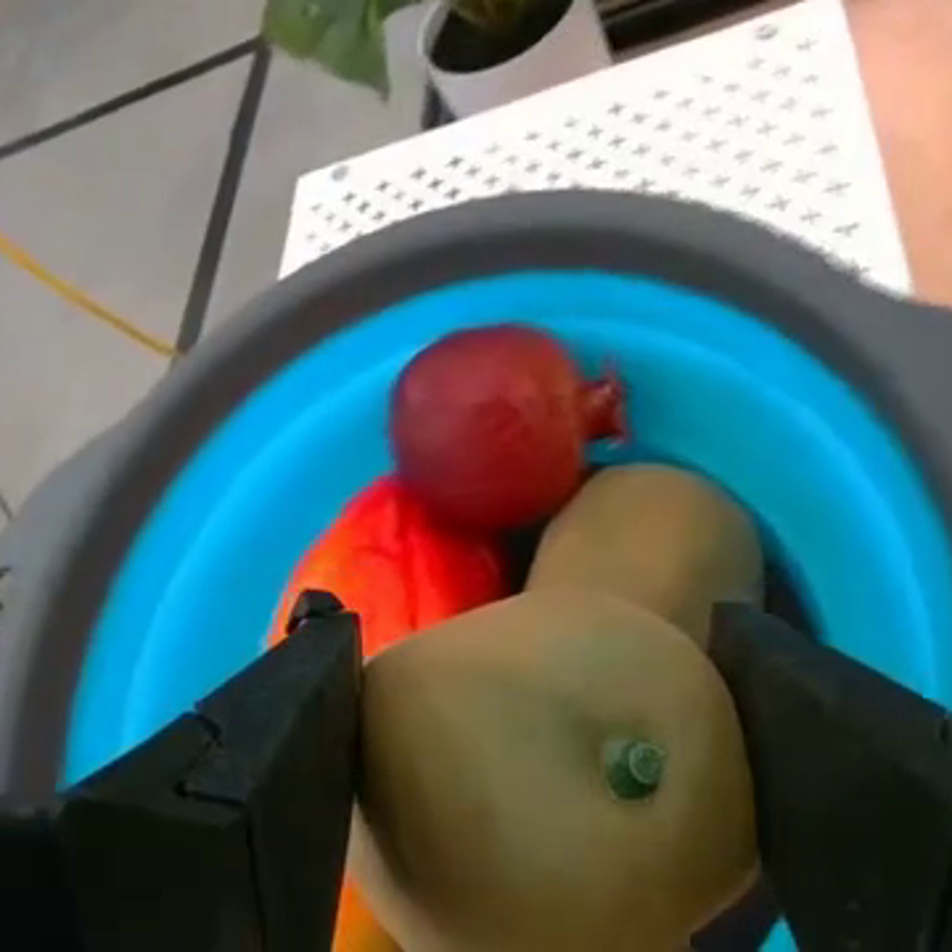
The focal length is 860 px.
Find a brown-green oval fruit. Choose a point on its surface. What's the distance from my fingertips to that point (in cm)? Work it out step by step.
Where the fingertips would meet: at (543, 634), depth: about 11.0 cm
Brown-green oval fruit: at (554, 834), depth: about 8.5 cm
Forward = object depth - fingertip depth = 8.5 - 11.0 = -2.5 cm
Right of the fingertips: about -0.1 cm
Down from the fingertips: about 1.6 cm
Straight-line distance = sqrt(forward^2 + right^2 + down^2) = sqrt((-2.5)^2 + (-0.1)^2 + 1.6^2) = 3.0 cm
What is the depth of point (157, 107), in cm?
260.8
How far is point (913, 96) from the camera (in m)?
0.415
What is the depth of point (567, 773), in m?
0.087
